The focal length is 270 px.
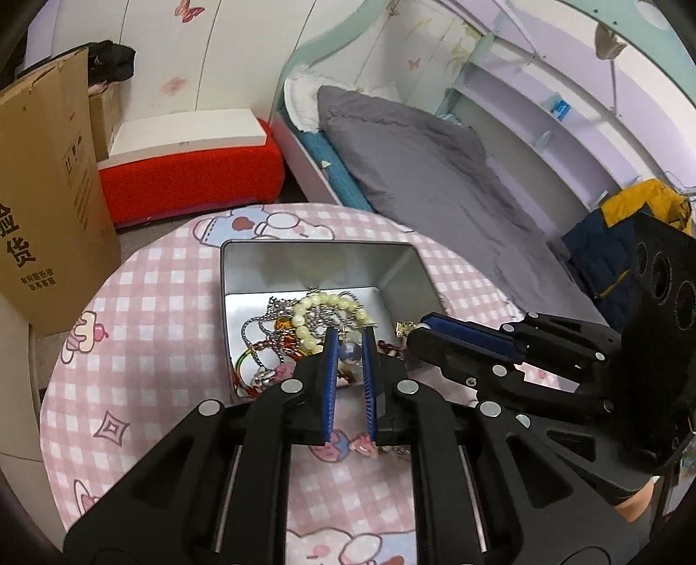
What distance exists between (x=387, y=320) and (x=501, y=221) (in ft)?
3.102

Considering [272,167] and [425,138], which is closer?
[272,167]

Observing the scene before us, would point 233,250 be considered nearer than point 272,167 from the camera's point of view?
Yes

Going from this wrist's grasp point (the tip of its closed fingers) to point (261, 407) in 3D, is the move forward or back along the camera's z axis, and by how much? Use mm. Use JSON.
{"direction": "back", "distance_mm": 63}

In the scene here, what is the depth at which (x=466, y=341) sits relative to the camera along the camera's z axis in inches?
4.87

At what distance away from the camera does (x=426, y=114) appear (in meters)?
1.188

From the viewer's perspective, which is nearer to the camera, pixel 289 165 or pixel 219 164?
pixel 219 164

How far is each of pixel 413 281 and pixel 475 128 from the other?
1.780 metres

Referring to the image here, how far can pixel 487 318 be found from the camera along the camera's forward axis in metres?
0.293

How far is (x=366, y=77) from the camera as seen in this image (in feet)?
3.841

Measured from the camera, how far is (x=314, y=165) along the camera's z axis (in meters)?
0.899

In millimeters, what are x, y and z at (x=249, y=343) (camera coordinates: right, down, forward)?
(-71, 54, 178)

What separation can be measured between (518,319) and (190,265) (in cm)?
39.2

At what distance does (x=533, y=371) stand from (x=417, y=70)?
162.5 cm

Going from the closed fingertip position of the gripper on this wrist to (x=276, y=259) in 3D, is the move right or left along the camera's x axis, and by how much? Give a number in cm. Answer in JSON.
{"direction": "left", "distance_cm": 4.8}

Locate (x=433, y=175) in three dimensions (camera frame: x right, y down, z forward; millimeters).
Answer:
(314, -349, 940)

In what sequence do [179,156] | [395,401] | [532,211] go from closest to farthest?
[395,401] → [179,156] → [532,211]

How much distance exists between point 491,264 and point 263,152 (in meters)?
0.904

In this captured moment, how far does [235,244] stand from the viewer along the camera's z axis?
5.78 inches

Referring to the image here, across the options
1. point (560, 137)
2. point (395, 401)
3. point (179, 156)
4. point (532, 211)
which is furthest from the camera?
point (532, 211)

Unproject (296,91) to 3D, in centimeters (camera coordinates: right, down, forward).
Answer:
(-23.5, -76.9, 97.6)

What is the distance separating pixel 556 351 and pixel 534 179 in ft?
5.195

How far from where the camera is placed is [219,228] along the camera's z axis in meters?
0.225

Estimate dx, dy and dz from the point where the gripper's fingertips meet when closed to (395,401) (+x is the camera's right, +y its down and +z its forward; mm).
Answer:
(14, 6, -56)

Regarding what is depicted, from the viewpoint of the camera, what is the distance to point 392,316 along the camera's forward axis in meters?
0.234

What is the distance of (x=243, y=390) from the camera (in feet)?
0.498

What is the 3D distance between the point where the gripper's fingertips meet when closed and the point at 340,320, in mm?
85
